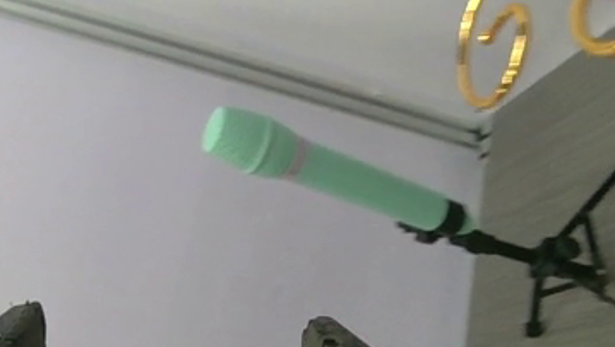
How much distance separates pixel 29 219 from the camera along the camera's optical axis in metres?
0.872

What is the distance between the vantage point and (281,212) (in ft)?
3.230

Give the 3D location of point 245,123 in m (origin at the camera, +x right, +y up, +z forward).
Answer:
(-0.046, 0.035, 0.532)

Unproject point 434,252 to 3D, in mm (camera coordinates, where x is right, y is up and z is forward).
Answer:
(166, -108, 1036)

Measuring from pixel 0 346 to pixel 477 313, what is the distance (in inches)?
33.95

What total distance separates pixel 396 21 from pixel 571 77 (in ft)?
0.662

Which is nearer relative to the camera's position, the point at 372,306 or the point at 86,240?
the point at 86,240

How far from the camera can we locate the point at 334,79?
40.65 inches

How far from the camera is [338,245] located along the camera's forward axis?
99.4 centimetres

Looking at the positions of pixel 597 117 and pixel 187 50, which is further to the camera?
pixel 187 50

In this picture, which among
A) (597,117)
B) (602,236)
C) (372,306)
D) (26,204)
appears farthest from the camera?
(372,306)

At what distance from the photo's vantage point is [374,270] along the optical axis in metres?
0.999

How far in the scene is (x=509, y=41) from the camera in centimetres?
91.7

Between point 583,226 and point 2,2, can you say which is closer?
point 583,226

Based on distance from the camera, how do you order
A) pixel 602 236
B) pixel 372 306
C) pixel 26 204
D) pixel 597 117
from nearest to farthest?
pixel 602 236, pixel 597 117, pixel 26 204, pixel 372 306

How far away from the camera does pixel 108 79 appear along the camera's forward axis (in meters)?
0.968

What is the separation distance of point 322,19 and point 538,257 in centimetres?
39.1

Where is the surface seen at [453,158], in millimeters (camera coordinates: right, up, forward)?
(198, 19, 1096)

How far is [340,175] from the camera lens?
56.8 cm

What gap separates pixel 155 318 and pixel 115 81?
32.1 cm

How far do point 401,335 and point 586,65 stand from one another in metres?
0.386

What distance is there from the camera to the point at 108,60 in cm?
97.6

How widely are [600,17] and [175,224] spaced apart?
526 mm
